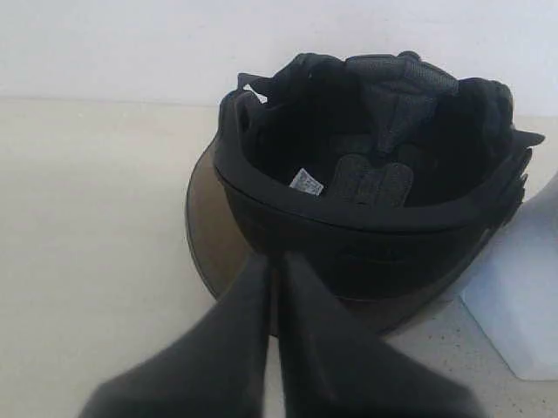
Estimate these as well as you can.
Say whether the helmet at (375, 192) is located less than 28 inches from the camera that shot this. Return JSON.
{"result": true}

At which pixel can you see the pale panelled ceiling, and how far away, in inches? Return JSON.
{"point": null, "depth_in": null}

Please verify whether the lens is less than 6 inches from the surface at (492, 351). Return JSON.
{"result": false}

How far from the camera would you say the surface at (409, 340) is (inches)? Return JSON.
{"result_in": 13.2}

